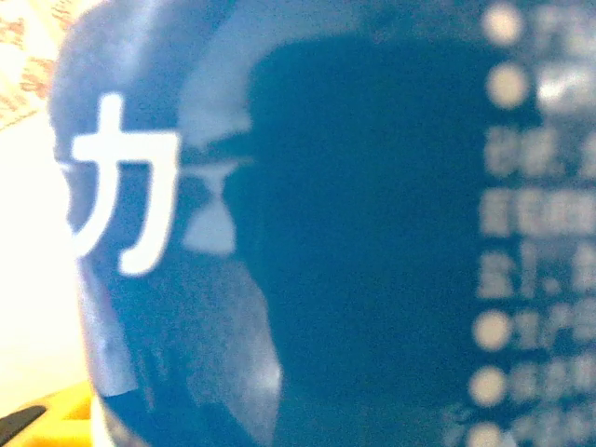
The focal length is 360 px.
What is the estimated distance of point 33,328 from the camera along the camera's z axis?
0.387 meters

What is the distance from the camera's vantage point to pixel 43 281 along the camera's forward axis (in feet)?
1.348

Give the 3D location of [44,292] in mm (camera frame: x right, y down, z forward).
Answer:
(-289, 78, 405)

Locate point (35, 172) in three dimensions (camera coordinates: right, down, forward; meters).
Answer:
(-0.352, -0.067, 0.478)

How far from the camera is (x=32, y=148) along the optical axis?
1.624 ft

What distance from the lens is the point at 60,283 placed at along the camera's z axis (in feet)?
1.345

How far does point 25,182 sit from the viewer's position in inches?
18.55

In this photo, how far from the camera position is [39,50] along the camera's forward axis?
498 mm

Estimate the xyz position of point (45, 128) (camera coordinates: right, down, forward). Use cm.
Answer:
(-36.3, -13.4, 51.0)

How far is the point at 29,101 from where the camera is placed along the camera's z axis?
0.533 meters

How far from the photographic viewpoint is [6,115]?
1.721 ft

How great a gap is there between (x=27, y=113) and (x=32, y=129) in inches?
2.16

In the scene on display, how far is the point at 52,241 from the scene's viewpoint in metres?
0.433
